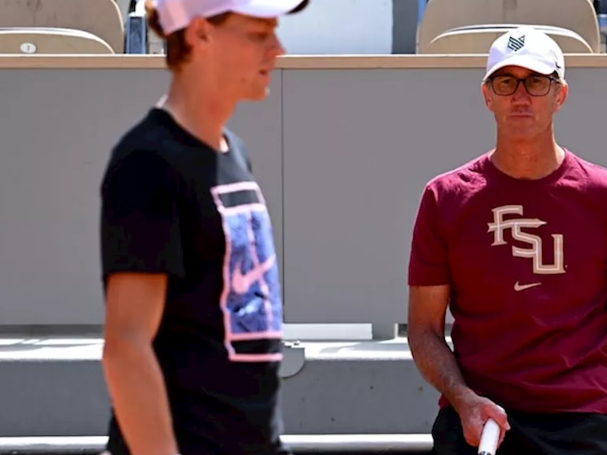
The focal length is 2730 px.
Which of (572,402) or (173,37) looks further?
(572,402)

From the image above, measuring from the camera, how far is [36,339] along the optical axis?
9.38 m

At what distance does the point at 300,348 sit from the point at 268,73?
5.06 meters

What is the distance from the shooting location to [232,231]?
11.9 feet

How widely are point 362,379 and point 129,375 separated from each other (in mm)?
5367

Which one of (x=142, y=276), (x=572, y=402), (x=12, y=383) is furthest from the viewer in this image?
(x=12, y=383)

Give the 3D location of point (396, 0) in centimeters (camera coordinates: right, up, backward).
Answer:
(56, 139, -1665)

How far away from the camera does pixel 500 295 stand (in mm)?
5724

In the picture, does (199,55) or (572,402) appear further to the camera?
(572,402)

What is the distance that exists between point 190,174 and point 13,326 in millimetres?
5968

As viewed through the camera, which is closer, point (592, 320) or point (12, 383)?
point (592, 320)

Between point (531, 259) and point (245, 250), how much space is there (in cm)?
211

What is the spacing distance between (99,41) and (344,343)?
3.17 meters

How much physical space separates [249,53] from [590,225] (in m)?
2.19

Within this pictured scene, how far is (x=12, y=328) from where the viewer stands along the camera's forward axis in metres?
9.46

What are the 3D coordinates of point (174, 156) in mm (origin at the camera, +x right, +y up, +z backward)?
(-167, 92, -3545)

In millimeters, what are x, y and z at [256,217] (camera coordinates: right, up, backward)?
(-65, 14, -3771)

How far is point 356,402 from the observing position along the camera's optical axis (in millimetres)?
8771

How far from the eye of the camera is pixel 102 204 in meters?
3.51

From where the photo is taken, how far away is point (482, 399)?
554 cm

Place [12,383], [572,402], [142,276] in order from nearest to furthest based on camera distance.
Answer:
[142,276] → [572,402] → [12,383]

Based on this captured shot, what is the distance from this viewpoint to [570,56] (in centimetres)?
910

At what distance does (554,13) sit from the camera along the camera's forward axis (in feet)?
41.8
